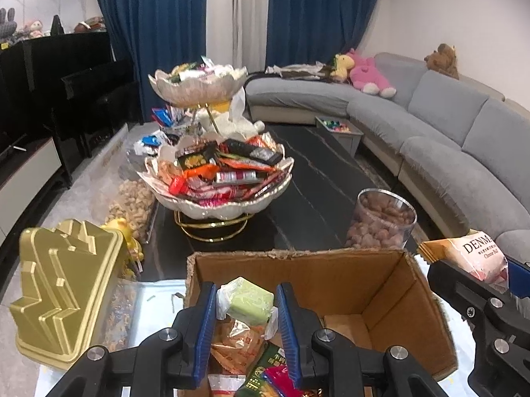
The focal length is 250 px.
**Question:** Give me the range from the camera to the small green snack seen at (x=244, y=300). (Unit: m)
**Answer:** ~0.110 metres

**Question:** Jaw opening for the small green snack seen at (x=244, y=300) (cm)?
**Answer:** ~2.6 centimetres

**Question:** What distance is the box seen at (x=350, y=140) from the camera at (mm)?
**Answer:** ~1496 millimetres

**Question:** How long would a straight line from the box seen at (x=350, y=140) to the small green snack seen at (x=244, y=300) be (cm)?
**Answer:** ~167.6 centimetres

